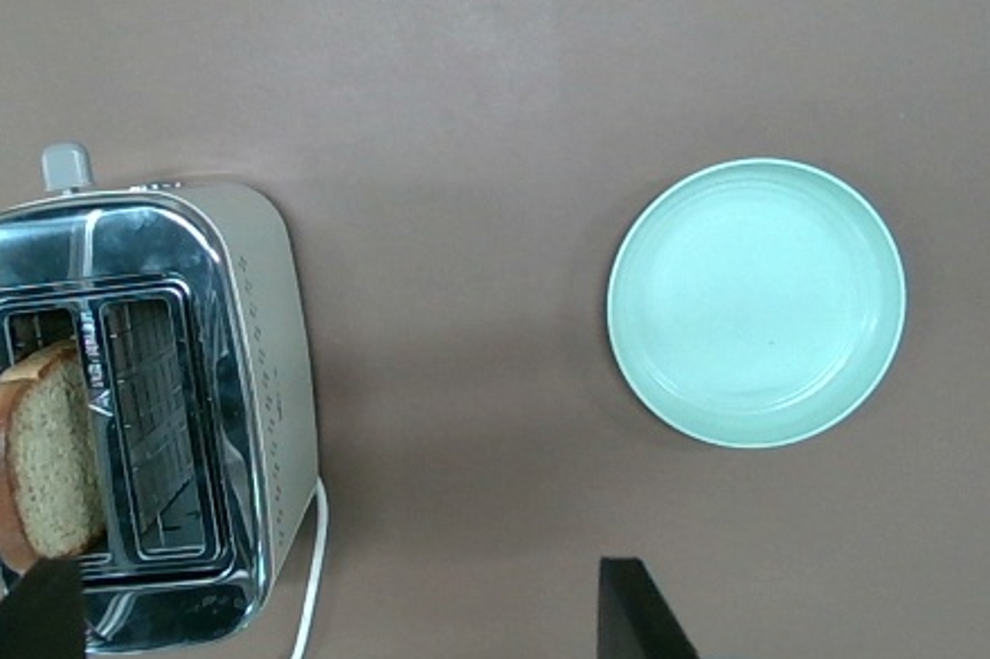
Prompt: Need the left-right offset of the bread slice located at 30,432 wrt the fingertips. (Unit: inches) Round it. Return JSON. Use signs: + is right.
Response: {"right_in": -7}

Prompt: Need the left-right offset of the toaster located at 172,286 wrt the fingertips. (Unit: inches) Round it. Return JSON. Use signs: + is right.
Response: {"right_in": -4}

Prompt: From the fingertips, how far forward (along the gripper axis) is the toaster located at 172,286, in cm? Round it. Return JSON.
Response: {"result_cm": 28}

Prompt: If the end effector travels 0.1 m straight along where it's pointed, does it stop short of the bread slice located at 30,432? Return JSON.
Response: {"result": true}

